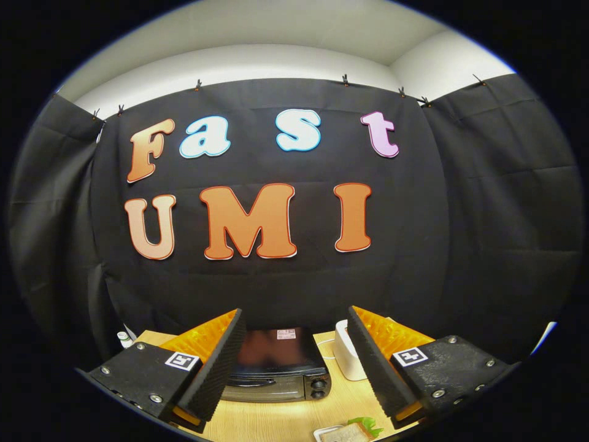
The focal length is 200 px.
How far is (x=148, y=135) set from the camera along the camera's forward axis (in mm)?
696

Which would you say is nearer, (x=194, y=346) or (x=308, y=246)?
(x=194, y=346)

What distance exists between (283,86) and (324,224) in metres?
0.79

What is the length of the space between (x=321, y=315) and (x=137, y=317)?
0.92 meters

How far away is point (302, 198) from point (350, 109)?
1.847 feet

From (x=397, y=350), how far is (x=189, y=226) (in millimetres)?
774

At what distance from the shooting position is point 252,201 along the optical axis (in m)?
0.72

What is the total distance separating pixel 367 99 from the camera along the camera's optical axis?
80.5 centimetres

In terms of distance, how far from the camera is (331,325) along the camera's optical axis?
0.72 metres

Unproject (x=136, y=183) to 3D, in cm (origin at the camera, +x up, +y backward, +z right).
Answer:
(20.1, -68.3, -70.6)

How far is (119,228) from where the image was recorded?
67.1cm

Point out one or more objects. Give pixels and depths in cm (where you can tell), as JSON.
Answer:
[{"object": "dark toaster oven", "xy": [279, 366], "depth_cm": 29.4}, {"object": "small white bottle", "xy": [124, 339]}, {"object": "wooden table", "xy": [268, 420]}, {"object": "white boxy appliance", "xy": [346, 351], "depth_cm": 38.2}, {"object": "small white plate", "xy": [323, 431]}]

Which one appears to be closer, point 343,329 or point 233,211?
point 343,329

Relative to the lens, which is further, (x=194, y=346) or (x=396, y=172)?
(x=396, y=172)

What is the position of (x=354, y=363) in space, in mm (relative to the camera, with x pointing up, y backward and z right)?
(-368, -331, 140)

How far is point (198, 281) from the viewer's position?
0.69 meters

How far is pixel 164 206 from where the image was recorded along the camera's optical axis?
691mm

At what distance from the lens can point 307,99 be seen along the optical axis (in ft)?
2.53
